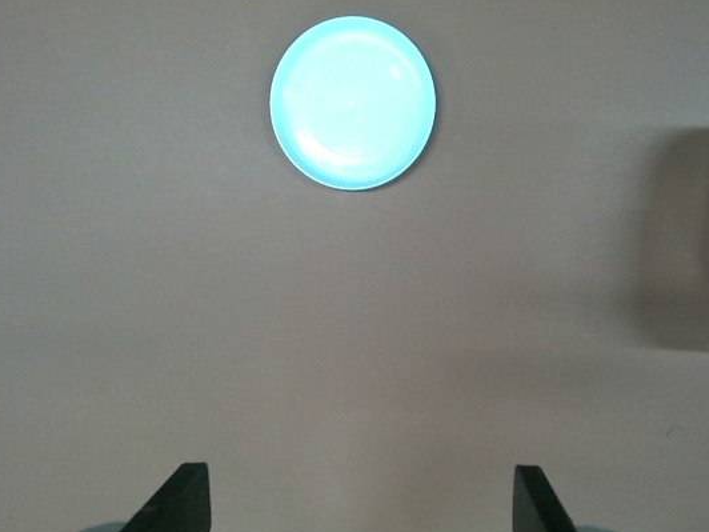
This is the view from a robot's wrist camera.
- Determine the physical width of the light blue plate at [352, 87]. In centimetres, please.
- 18 centimeters.
